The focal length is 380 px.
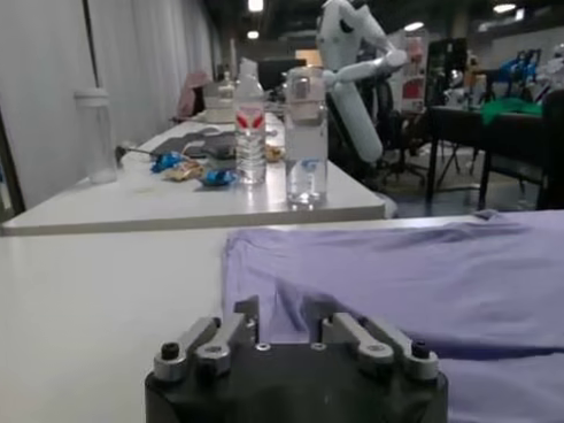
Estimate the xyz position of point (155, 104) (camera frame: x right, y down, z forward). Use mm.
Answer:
(-1474, -1246, 4334)

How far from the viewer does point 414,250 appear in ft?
1.435

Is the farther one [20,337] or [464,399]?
[20,337]

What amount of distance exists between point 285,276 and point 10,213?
0.507 m

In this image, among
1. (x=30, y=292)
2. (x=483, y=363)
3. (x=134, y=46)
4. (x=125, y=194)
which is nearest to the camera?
(x=483, y=363)

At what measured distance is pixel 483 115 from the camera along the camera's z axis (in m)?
2.384

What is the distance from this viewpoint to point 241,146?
72.9cm

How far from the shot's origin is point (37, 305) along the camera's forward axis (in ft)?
1.106

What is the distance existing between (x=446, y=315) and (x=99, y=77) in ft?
10.034

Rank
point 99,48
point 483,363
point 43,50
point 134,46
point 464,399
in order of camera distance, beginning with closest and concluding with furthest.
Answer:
point 464,399 → point 483,363 → point 43,50 → point 99,48 → point 134,46

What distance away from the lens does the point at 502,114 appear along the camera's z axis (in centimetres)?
224.6

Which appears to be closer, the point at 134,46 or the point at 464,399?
the point at 464,399

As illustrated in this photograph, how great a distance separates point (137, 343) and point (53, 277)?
0.559 ft

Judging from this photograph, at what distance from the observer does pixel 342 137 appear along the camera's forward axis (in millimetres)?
2272

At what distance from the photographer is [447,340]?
0.279m

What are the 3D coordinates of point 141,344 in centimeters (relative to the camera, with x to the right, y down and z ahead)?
(-10.8, 10.2, 28.3)

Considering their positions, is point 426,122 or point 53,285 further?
point 426,122

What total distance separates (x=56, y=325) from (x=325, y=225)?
337 millimetres

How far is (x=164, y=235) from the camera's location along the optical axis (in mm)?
496

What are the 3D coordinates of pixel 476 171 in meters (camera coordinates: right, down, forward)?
(1.960, -0.399, 3.948)

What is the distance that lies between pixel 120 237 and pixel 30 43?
1.986 metres

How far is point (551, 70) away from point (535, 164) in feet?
19.892

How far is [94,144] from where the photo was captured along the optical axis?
30.57 inches
